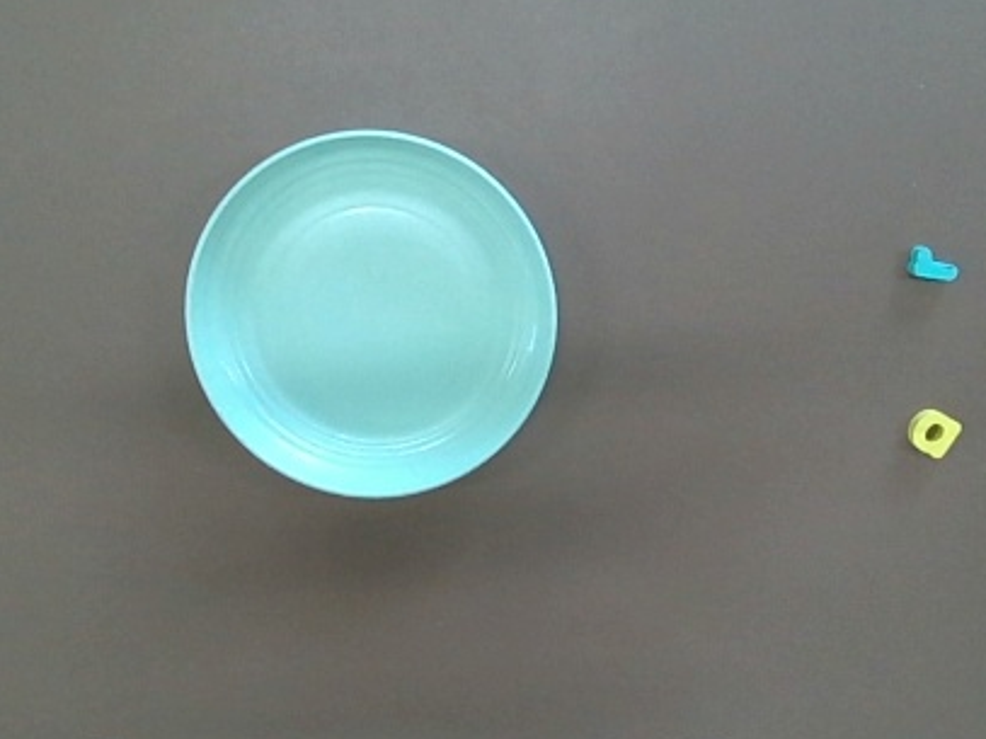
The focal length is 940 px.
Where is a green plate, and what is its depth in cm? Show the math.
Pixel: (371, 301)
Opposite edges: (187, 313), (555, 313)
Span in the image = 555 - 187 = 368 px
Actual span: about 19.7 cm
Depth = focal length * actual span / span in the image = 940 * 19.7 / 368 = 50.3 cm
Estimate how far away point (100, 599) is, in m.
0.565
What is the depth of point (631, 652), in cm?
57.8
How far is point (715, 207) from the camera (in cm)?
51.5
